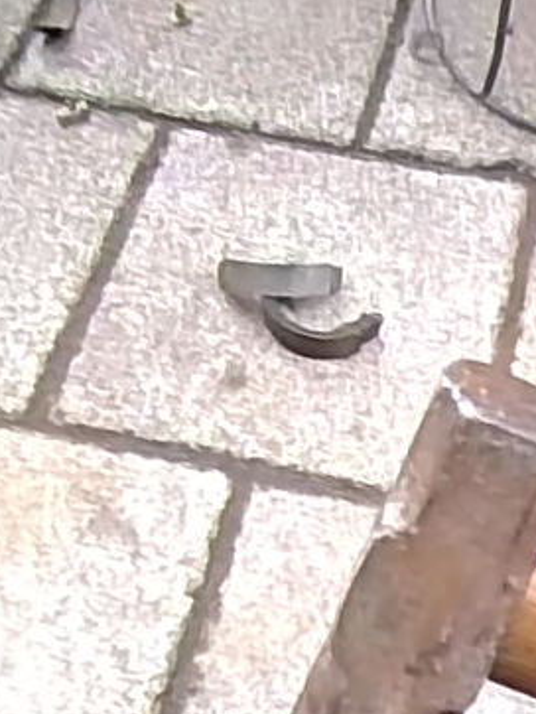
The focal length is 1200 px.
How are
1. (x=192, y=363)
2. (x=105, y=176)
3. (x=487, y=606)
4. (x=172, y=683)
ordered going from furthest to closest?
(x=105, y=176) → (x=192, y=363) → (x=172, y=683) → (x=487, y=606)

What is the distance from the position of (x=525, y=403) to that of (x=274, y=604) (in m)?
0.372

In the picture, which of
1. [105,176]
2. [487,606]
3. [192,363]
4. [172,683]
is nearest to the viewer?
[487,606]

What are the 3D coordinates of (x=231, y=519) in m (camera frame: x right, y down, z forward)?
(-0.019, 0.087, 0.649)

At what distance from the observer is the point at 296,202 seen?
77.0 cm

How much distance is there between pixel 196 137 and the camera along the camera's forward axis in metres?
0.803

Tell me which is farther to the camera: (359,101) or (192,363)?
(359,101)

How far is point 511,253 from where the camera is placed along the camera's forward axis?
0.743 m

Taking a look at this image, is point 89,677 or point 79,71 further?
point 79,71

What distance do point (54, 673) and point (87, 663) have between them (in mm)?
16

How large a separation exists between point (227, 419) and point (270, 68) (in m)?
0.284

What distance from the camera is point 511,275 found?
28.89 inches

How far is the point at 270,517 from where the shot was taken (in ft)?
2.127

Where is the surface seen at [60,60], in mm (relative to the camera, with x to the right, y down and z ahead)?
(-139, -201, 845)

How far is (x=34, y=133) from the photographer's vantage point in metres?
0.807

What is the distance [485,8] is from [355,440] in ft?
1.171

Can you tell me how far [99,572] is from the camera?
2.072 ft

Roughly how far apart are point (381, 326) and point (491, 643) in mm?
452

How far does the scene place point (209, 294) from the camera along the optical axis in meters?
0.734

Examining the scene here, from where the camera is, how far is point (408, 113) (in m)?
0.819

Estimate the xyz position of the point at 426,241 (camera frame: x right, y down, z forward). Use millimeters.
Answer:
(100, -72, 750)

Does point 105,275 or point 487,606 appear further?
point 105,275
